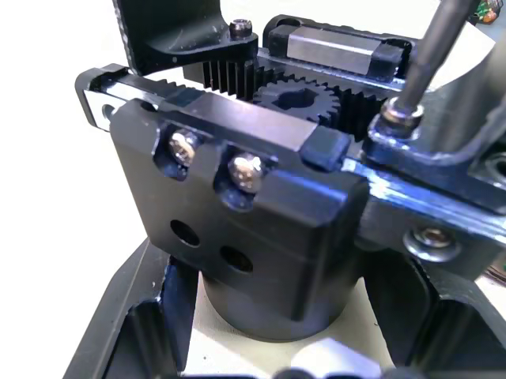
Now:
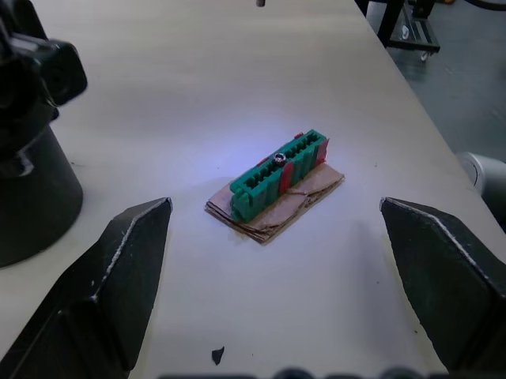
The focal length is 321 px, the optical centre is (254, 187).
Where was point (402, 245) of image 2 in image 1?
on the gripper
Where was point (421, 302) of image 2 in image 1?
on the gripper
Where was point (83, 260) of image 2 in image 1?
on the gripper
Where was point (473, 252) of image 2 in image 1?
on the gripper
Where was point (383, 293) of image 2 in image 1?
out of view
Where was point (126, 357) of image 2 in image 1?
on the gripper
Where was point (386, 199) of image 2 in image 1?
out of view
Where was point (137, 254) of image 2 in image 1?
on the gripper
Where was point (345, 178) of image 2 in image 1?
out of view
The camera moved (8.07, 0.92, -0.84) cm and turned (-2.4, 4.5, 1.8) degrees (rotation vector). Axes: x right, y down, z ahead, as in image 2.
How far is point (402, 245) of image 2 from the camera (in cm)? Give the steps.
Match in image 1: it moves with the camera, so can't triangulate
Estimated depth ≈ 9.1 cm
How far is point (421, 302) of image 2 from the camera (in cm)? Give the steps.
Match in image 1: it moves with the camera, so can't triangulate
Estimated depth ≈ 7.9 cm
